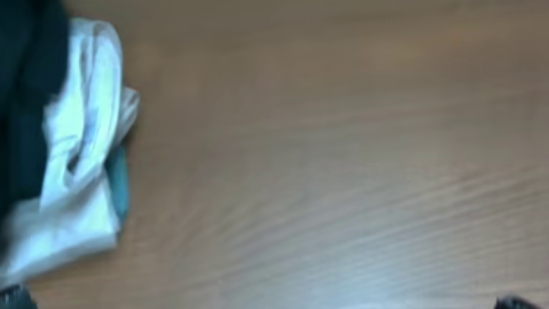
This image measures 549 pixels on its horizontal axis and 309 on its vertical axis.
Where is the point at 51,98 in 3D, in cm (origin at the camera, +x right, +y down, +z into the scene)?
(-21.0, -5.3, 44.4)

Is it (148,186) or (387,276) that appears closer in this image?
(387,276)

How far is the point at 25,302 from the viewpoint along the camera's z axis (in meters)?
0.092

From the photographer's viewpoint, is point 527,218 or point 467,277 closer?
point 467,277

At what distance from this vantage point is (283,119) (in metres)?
0.568

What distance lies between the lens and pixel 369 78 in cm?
60.2

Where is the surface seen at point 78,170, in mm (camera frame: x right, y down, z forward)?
(-172, 14, 413)

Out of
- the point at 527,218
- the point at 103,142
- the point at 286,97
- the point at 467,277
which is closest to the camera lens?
the point at 103,142

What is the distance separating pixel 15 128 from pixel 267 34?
34.7cm

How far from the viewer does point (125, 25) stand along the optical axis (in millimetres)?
580

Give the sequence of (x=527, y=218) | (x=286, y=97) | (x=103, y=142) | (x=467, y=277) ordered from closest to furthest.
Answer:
(x=103, y=142), (x=467, y=277), (x=527, y=218), (x=286, y=97)

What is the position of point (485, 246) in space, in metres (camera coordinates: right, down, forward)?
(0.213, 0.093, 0.484)

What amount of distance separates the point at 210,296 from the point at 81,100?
8.98 inches

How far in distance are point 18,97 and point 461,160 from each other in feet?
1.500

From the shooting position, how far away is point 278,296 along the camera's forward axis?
45.8cm

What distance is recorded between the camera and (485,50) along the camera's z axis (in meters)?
0.628

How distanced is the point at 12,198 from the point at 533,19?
67.4cm

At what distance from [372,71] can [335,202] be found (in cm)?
19.6

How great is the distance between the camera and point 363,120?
567 mm

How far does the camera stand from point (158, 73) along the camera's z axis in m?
0.607

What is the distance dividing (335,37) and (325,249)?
300 millimetres

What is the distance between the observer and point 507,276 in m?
0.468
